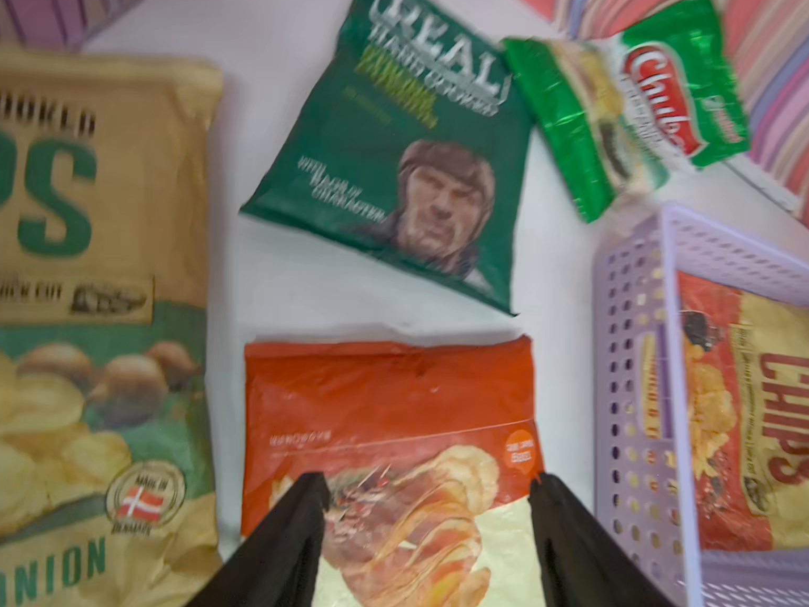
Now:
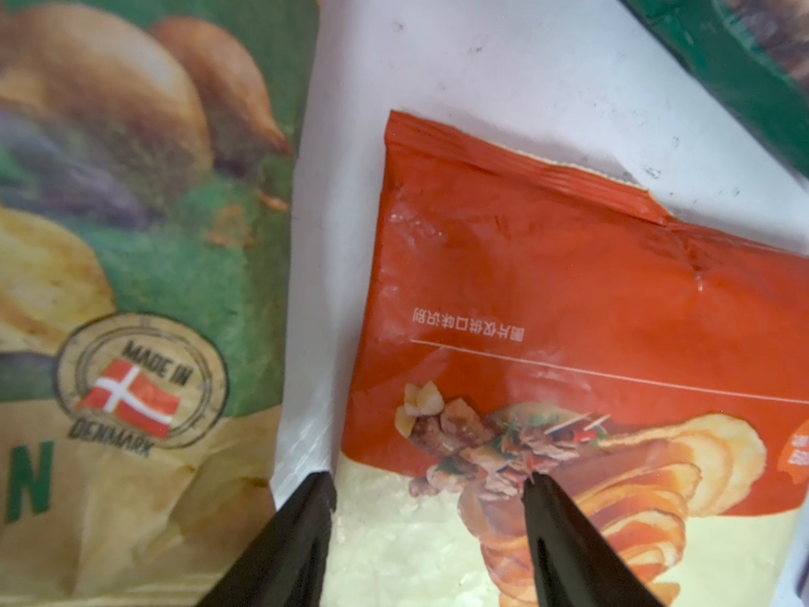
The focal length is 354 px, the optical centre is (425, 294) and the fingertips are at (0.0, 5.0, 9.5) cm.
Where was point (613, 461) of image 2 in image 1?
[407, 492]
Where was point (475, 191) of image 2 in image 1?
[294, 369]
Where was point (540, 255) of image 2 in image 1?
[332, 391]
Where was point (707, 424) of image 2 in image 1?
[451, 453]
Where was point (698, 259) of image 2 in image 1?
[422, 367]
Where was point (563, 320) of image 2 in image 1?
[352, 420]
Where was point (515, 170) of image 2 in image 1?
[315, 352]
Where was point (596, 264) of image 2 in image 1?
[363, 386]
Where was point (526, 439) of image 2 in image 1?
[349, 493]
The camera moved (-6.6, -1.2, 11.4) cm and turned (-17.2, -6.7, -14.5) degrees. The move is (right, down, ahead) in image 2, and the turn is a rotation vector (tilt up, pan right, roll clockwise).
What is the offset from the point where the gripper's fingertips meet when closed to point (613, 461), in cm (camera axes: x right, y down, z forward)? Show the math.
Same point in image 1: (407, 492)
Lens distortion: small
Without the rotation = (407, 492) rotated by (17.2, 6.7, 14.5) degrees = (417, 365)
Parallax in x = 417 - 613 = -196 px
Pixels from centre = 417 - 425 = -8 px
Depth = (focal length * move right - pixels from centre * move ahead) / parallax = (354 * (-6.6) - (-8) * 11.4) / (-196) = (-2336.4 - (-91.2)) / (-196) = -2245.2 / (-196) = 11.5 cm
Right of the camera: about 6.1 cm
Down from the camera: about 5.1 cm
From the fingertips = (right, down, depth) - fingertips = (6.1, 5.1, 11.5) - (0.0, 5.0, 9.5) = (6.1, 0.1, 2.0) cm
Is that point where the fingertips would close? no
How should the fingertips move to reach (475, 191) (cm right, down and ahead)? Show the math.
Same point in image 1: (294, 369)
Lens distortion: small
Without the rotation = (294, 369) rotated by (17.2, 6.7, 14.5) degrees = (339, 233)
Parallax in x = 339 - 475 = -136 px
Pixels from centre = 339 - 425 = -86 px
Depth = (focal length * move right - pixels from centre * move ahead) / parallax = (354 * (-6.6) - (-86) * 11.4) / (-136) = (-2336.4 - (-980.4)) / (-136) = -1356 / (-136) = 10.0 cm
Right of the camera: about 1.4 cm
Down from the camera: about -2.7 cm
From the fingertips = (right, down, depth) - fingertips = (1.4, -2.7, 10.0) - (0.0, 5.0, 9.5) = (1.4, -7.7, 0.5) cm
Is that point where the fingertips would close? no
